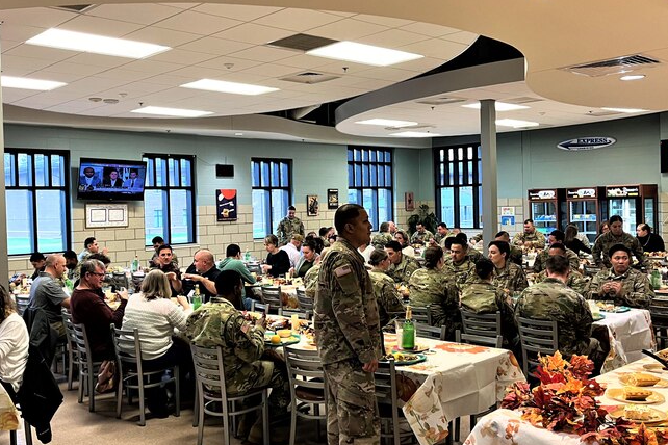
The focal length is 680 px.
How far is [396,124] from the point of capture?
13.7m

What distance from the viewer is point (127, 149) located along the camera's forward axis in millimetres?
13022

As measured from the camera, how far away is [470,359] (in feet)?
13.8

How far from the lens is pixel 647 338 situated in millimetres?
5941

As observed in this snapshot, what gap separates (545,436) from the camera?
2.38 m

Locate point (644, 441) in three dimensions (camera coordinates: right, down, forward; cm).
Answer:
(99, 70, 219)

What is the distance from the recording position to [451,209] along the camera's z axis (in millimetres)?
18718

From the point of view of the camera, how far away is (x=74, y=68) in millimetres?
7267

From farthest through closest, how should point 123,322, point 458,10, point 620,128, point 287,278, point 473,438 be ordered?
point 620,128 → point 287,278 → point 123,322 → point 458,10 → point 473,438

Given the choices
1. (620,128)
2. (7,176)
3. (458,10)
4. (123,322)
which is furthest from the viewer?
(620,128)

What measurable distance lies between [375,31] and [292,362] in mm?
3178

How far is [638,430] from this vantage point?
2.27 metres

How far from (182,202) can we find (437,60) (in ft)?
26.9

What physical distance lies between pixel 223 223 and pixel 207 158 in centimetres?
143

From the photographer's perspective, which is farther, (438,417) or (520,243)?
(520,243)

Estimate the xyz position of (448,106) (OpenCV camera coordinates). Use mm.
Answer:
(1864, -1883, 11180)

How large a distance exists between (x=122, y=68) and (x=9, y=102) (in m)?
3.16

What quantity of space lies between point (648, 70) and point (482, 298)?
2.83 m

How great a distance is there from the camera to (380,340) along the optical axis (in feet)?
12.4

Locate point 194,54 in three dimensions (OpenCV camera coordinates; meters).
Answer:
(-1.41, -1.69, 6.81)

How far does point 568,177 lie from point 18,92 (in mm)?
11815

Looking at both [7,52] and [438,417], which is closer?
[438,417]

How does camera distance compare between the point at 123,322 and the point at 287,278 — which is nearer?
the point at 123,322
